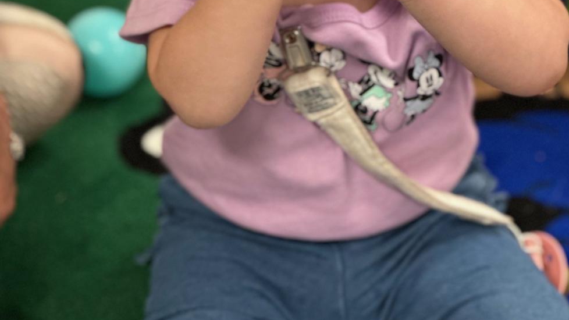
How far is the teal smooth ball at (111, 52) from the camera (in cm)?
113.3
